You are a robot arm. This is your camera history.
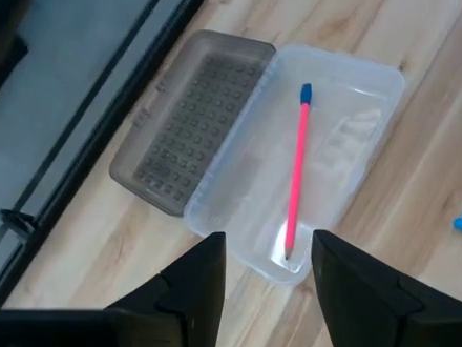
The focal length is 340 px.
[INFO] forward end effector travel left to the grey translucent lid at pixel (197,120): 12.7 in
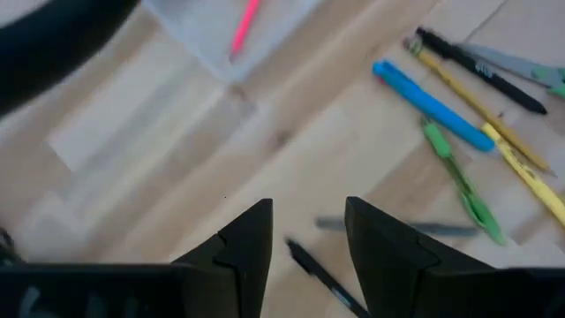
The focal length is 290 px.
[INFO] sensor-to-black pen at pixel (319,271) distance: 10.9 in
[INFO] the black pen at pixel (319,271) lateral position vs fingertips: Right: 0.9 in
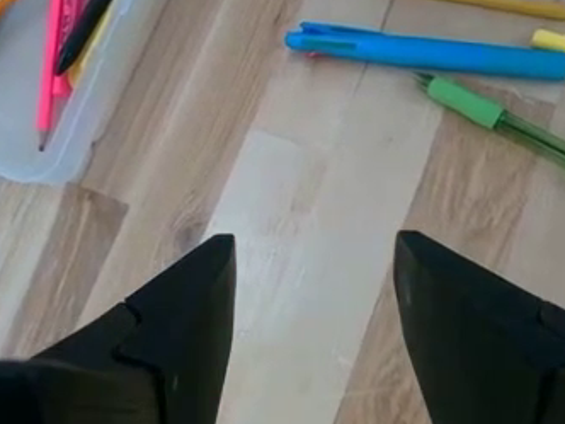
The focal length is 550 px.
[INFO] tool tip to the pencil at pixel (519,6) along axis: 7.1 in
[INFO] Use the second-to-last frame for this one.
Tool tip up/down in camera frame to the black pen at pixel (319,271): Down
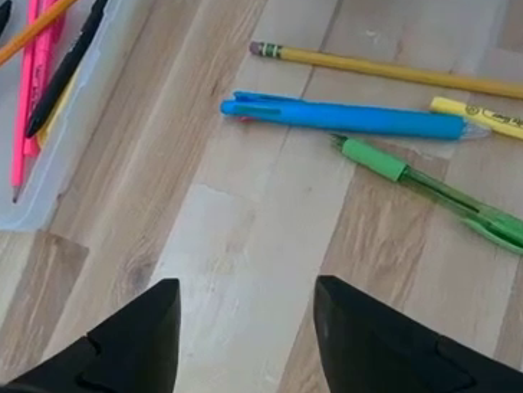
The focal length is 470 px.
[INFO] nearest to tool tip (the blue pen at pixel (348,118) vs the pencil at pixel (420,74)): The blue pen
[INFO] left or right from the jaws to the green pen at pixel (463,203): Right
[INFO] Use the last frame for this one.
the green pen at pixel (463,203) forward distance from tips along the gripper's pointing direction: 5.2 in
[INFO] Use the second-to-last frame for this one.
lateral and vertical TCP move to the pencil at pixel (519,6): Right: 4.4 in, then up: 1.4 in
